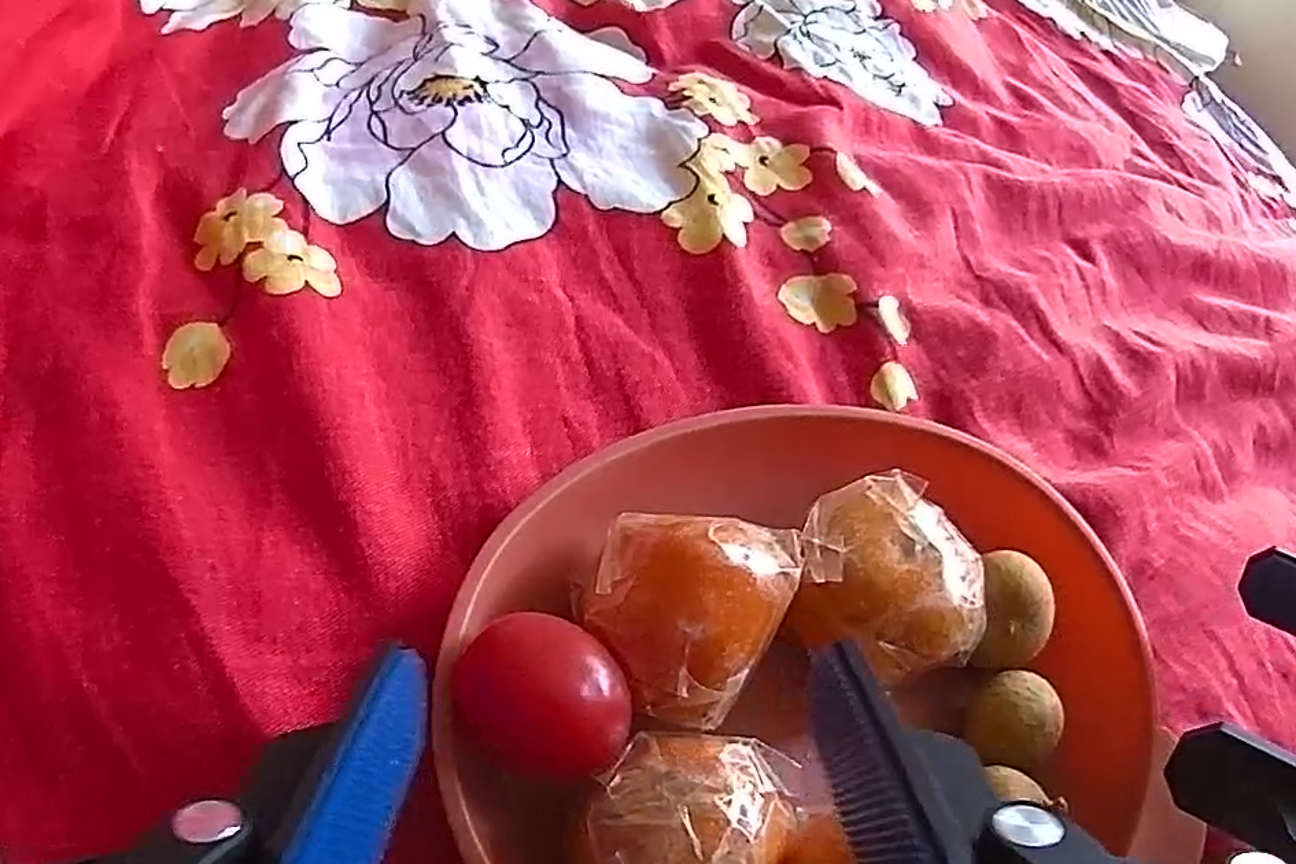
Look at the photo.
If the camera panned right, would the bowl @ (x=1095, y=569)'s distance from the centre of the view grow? No.
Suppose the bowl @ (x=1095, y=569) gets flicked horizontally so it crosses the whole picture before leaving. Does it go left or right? Left.
